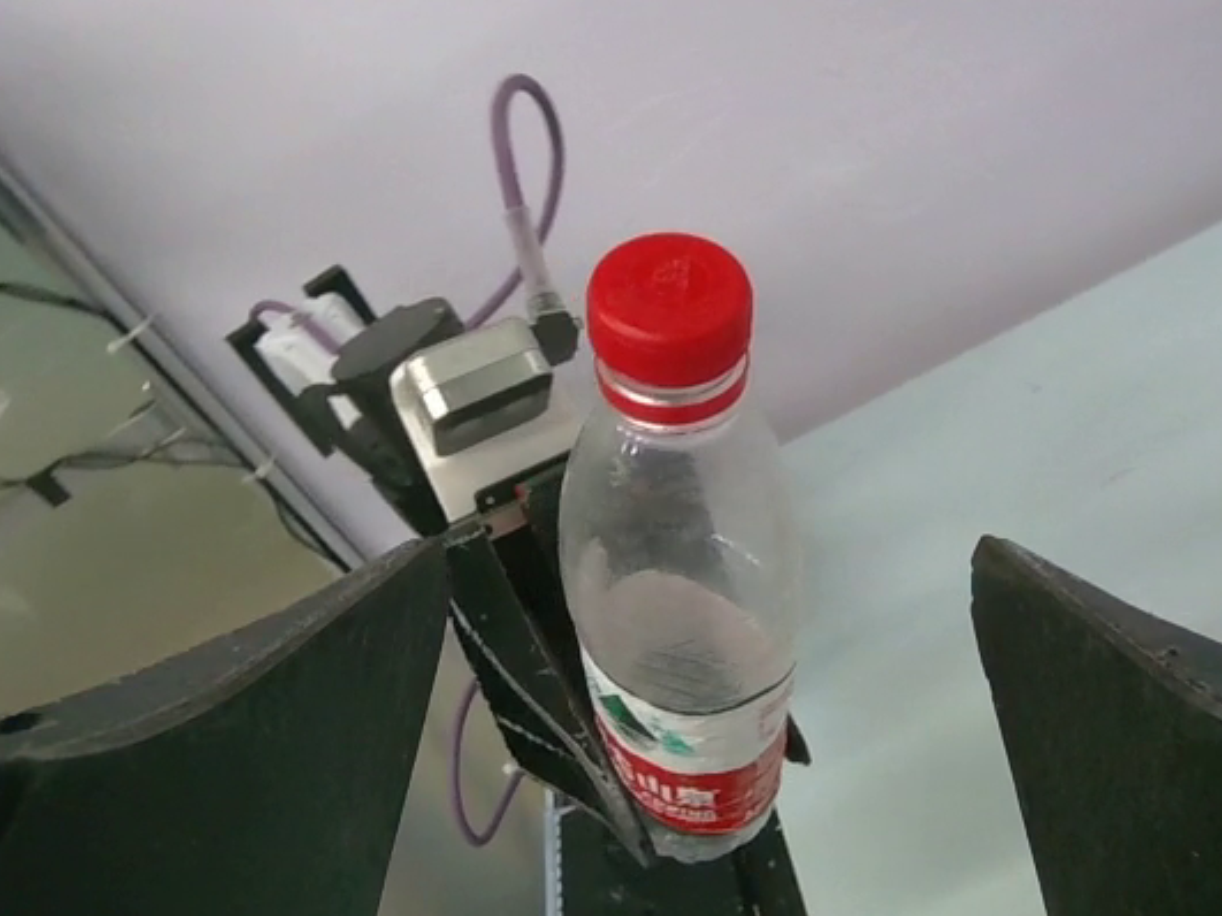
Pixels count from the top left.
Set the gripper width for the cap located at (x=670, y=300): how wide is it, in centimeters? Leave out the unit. 3.1
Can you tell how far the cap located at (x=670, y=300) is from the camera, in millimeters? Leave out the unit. 167
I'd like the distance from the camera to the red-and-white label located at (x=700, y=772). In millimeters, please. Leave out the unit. 252
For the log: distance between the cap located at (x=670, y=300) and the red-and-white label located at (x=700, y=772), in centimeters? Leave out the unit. 14.5
